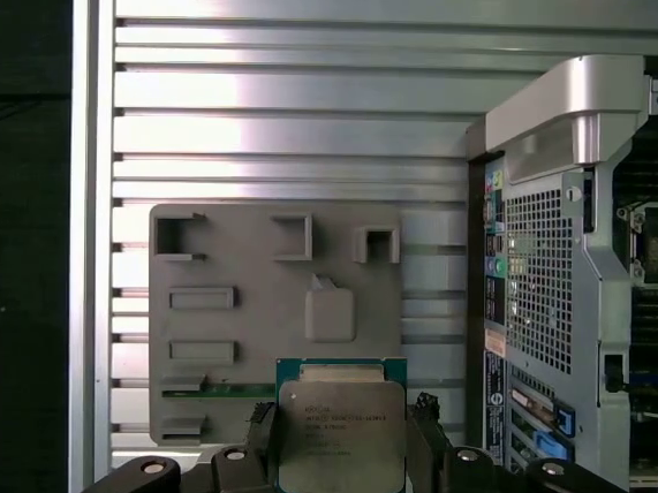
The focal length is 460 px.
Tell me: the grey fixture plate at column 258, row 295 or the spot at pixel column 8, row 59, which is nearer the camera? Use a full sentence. Of the grey fixture plate at column 258, row 295 and the spot at pixel column 8, row 59, the one in front from the camera's view is the grey fixture plate at column 258, row 295.
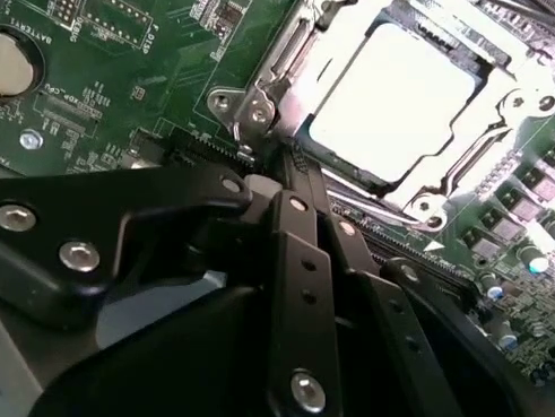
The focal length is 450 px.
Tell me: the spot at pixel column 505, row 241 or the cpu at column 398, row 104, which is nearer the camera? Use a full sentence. Of the spot at pixel column 505, row 241 and the cpu at column 398, row 104, the one in front from the camera's view is the cpu at column 398, row 104.
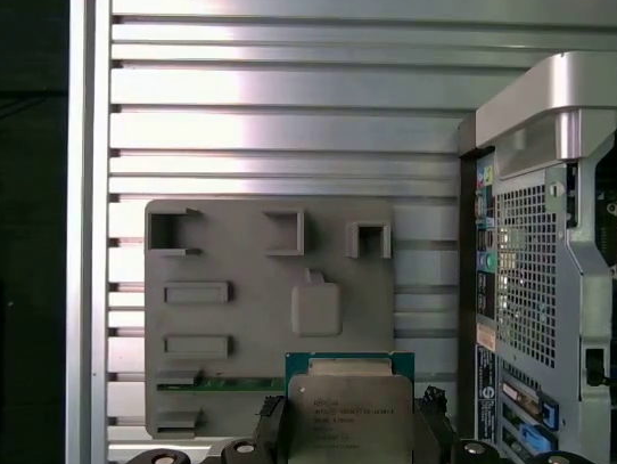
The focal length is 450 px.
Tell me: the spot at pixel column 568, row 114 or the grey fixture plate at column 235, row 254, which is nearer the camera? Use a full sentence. Of the spot at pixel column 568, row 114 and the grey fixture plate at column 235, row 254, the one in front from the camera's view is the spot at pixel column 568, row 114.
